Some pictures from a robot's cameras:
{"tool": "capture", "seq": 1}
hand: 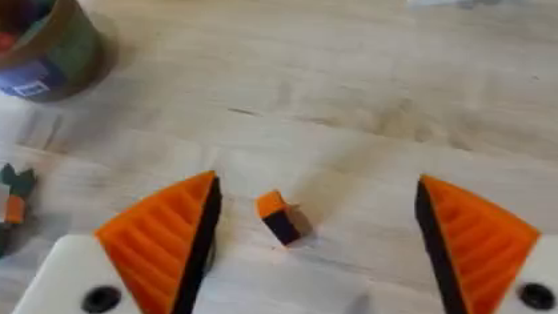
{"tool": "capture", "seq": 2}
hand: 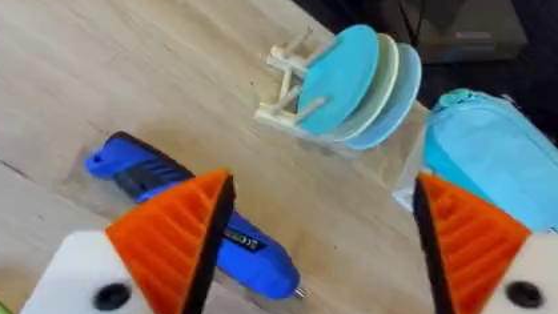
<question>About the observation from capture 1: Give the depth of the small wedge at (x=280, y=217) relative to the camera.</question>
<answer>approximately 38.4 cm</answer>
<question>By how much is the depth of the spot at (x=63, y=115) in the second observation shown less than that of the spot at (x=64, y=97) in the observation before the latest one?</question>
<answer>16.2 cm</answer>
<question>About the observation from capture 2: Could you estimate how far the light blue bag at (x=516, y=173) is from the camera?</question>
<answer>approximately 47.0 cm</answer>
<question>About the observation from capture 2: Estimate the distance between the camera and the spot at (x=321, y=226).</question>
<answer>approximately 49.3 cm</answer>
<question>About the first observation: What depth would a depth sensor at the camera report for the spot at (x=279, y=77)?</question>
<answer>approximately 53.0 cm</answer>
